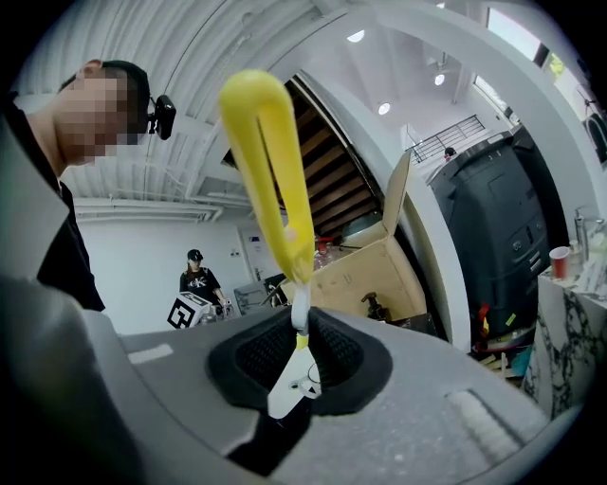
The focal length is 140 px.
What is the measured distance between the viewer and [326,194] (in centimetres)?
216.1

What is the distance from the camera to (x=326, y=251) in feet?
3.113

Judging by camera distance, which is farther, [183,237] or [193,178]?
[183,237]

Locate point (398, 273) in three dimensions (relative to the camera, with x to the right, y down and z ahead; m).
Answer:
(0.282, 0.107, 0.375)

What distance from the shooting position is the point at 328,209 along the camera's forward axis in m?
2.409

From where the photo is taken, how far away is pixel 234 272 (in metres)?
2.456

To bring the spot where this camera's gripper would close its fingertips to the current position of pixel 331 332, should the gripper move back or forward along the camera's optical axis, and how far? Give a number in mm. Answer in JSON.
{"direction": "back", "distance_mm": 33}

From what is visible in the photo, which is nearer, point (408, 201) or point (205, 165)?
point (408, 201)

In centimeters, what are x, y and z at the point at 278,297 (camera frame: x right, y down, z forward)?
(-17.9, 42.0, 93.7)

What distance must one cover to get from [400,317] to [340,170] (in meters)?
1.828

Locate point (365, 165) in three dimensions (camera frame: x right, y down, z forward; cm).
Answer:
(99.0, -116.6, 206.5)

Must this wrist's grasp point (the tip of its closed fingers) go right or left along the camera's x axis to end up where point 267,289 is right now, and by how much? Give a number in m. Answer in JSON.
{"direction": "left", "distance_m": 0.246}

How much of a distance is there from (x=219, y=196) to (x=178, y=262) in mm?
1227

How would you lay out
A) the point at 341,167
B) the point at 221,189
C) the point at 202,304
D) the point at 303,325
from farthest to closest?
the point at 221,189 > the point at 341,167 > the point at 202,304 > the point at 303,325

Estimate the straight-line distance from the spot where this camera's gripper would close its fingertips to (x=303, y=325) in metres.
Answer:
0.018

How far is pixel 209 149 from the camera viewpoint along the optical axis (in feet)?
4.107

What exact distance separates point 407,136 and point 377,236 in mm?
5529

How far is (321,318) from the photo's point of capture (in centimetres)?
8.4

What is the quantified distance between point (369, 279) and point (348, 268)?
0.076 m

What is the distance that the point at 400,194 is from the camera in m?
0.346

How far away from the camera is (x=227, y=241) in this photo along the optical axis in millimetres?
2580

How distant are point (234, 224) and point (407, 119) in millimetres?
6070

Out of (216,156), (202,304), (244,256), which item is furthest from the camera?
(244,256)

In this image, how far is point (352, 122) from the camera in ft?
2.603

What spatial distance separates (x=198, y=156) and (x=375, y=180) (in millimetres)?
2509

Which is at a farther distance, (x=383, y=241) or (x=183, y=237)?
(x=183, y=237)

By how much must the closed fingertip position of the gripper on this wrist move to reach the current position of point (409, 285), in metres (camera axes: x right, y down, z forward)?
(0.331, 0.097, 0.266)
